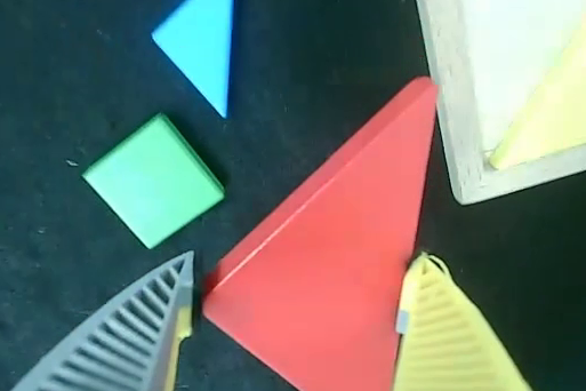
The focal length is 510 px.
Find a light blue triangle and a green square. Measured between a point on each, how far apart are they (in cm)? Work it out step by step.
Light blue triangle: at (205, 34), depth ≈ 15.9 cm
Green square: at (152, 178), depth ≈ 17.8 cm
Offset in the image plane ≈ 4.8 cm
Depth offset = 17.8 − 15.9 = 1.9 cm
Straight-line distance = √(offset in the image plane² + depth offset²) = √(4.8² + 1.9²) = 5.2 cm
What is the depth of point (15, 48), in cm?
17.0
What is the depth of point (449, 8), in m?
0.158
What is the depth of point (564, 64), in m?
0.165
